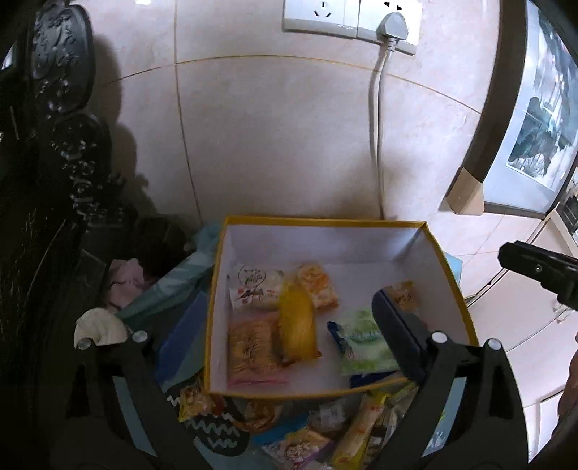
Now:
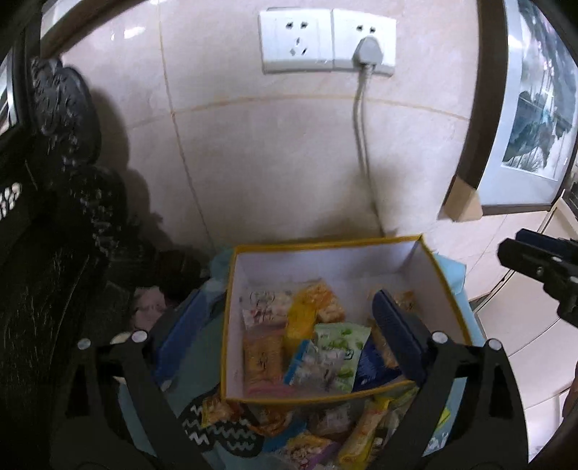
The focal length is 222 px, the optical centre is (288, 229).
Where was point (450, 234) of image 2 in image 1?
[450, 227]
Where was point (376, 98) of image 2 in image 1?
[395, 74]
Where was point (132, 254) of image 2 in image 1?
[111, 219]
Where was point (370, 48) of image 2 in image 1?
[396, 23]
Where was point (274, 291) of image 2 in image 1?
[265, 270]
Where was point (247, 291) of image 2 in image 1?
[236, 268]
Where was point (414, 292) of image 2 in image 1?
[414, 282]
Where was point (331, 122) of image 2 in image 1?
[346, 91]
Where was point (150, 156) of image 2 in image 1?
[144, 111]
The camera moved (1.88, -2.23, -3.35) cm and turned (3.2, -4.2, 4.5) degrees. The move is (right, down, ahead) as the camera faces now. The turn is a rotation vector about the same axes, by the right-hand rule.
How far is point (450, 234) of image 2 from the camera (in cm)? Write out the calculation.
Same point in image 1: (450, 227)
Lens distortion: too large to triangulate
Depth ≈ 44.6 cm
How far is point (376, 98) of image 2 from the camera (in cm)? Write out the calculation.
Same point in image 1: (395, 74)
Lens distortion: too large to triangulate
Depth ≈ 24.7 cm
